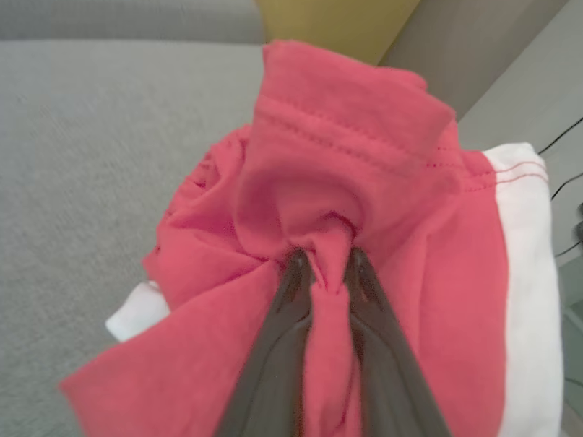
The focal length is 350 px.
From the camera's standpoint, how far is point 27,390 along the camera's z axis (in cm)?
15.0

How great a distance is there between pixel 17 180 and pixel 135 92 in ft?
0.41

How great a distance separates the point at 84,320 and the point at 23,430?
48 mm

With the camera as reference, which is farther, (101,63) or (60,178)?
(101,63)

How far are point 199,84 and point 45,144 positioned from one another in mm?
152

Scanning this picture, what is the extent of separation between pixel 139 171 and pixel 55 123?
0.213ft

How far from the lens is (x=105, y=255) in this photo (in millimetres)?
198

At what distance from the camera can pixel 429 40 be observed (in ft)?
2.43

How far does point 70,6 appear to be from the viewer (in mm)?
422

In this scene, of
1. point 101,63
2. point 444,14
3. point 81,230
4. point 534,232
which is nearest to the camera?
point 534,232

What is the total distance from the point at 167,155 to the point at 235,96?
122 millimetres

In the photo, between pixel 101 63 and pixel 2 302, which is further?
pixel 101 63

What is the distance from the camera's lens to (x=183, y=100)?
1.041 feet

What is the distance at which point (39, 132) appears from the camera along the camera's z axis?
0.778 feet

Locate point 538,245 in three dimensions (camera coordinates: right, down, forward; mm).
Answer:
(76, 8, 101)

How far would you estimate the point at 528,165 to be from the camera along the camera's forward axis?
11.3cm

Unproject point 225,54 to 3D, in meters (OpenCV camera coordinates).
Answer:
(-0.073, -0.185, 0.411)

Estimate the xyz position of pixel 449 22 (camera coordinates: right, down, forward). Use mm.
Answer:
(324, -404, 699)

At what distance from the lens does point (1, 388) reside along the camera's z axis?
14.7 cm

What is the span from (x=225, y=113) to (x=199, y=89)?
39 mm

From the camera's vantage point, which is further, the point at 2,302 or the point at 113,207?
the point at 113,207

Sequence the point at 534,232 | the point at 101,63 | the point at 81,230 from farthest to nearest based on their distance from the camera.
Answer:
1. the point at 101,63
2. the point at 81,230
3. the point at 534,232

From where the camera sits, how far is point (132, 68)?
1.072 ft
